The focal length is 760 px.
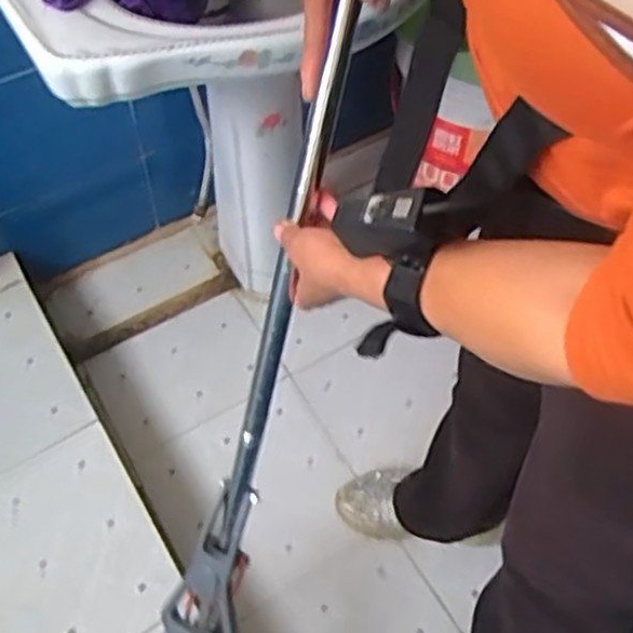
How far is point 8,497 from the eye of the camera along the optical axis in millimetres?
1120

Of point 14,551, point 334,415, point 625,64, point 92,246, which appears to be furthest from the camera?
point 92,246

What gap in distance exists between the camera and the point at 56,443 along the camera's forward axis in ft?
3.797

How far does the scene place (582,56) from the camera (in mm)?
264

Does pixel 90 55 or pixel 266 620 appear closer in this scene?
pixel 90 55

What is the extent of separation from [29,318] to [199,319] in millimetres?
304

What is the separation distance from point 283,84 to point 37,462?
662mm

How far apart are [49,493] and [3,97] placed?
23.74 inches

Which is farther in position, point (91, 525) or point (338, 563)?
point (338, 563)

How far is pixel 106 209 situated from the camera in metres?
1.458

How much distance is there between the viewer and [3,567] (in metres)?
1.073

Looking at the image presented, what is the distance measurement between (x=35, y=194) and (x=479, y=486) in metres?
0.894

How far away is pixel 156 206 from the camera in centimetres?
152.6

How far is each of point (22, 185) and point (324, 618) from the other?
0.867 m

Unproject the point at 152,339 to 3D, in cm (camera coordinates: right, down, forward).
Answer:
(-30.4, 4.2, 142.1)

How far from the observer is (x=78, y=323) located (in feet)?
4.668

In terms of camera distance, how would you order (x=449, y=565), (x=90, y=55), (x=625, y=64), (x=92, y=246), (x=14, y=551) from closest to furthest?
(x=625, y=64) < (x=90, y=55) < (x=14, y=551) < (x=449, y=565) < (x=92, y=246)

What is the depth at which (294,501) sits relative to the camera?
127.0 centimetres

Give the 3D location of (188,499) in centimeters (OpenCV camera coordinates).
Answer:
(-20.6, 29.2, 125.1)

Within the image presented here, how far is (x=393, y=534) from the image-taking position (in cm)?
120.2

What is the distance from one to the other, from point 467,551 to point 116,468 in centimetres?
54.9

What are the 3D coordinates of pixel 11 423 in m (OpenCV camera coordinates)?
(-0.469, 0.164, 1.183)

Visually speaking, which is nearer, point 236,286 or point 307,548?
point 307,548
